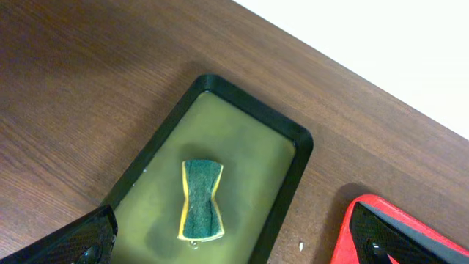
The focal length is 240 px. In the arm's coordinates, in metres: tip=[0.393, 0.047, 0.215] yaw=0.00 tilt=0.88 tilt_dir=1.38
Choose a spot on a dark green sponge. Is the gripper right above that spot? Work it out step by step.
Dark green sponge: pixel (201, 227)
Spot straight below the gripper: (194, 226)
Offset right in the image ≈ 0.007 m
Offset up in the image ≈ -0.001 m
Image right, in the arm's axes = (cos(yaw), sin(yaw)) = (cos(0.00), sin(0.00)) = (1.000, 0.000)
Image up, in the arm's axes = (-sin(yaw), cos(yaw)) = (0.000, 1.000)
Move = offset right × image right + offset up × image up = 0.007 × (1.000, 0.000) + (-0.001) × (0.000, 1.000) = (0.007, -0.001) m
New position = tip + move = (0.393, 0.047) + (0.007, -0.001) = (0.400, 0.046) m
Distance to move = √(0.007² + (-0.001)²) = 0.007 m
Lined up (within 0.02 m)? 0.007 < 0.02, so yes
